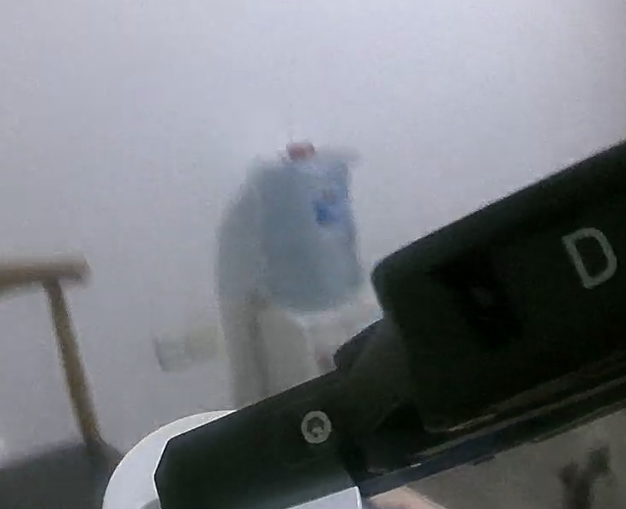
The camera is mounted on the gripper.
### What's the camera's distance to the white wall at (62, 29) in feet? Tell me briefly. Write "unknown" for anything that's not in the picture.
Roughly 5 ft from the viewpoint.

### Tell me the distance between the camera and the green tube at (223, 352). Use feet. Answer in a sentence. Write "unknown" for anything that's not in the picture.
unknown

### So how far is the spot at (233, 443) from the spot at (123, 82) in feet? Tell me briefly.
5 ft or so.

